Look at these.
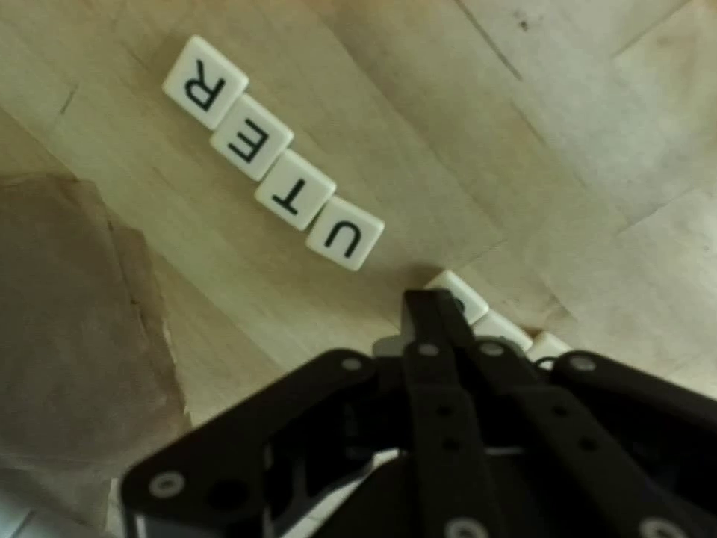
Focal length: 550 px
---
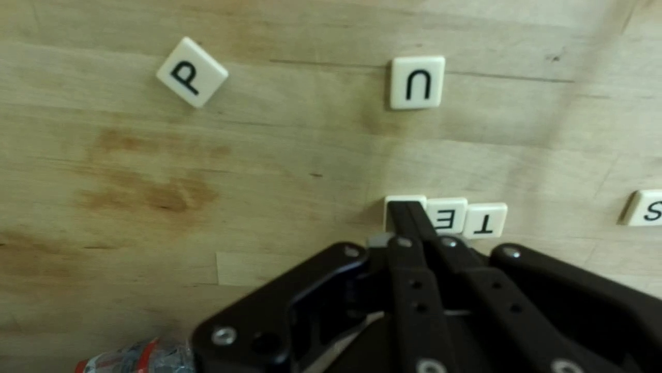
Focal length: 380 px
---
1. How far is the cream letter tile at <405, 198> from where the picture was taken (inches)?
~6.8 inches.
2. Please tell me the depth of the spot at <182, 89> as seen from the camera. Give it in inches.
~5.4 inches.
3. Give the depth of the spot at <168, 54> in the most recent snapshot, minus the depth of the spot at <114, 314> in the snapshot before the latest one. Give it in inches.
-2.4 inches.
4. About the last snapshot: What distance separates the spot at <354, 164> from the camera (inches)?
~6.4 inches.
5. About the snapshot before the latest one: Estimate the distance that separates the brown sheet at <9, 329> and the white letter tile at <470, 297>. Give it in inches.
~7.0 inches.
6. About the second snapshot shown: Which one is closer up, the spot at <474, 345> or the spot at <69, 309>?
The spot at <474, 345>.
